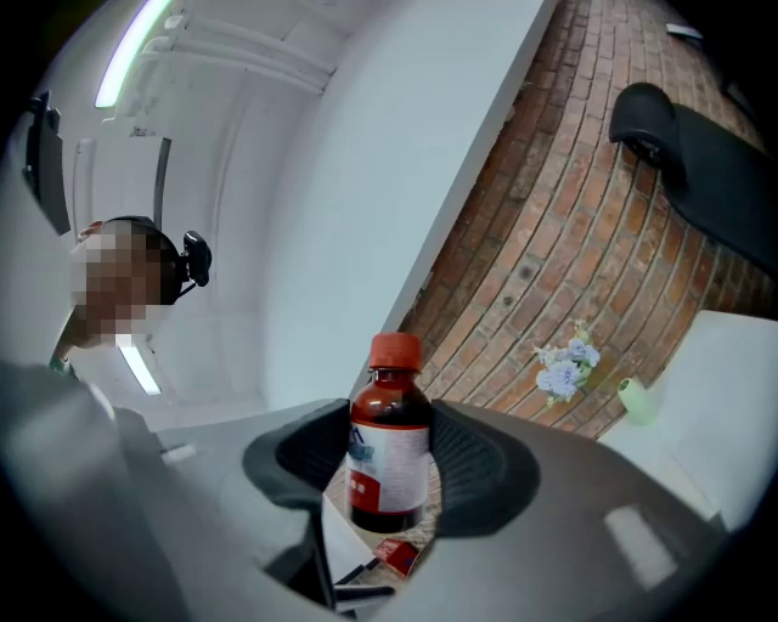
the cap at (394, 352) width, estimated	2.6cm
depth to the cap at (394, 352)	9.2cm
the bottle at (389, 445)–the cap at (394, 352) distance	4.6cm
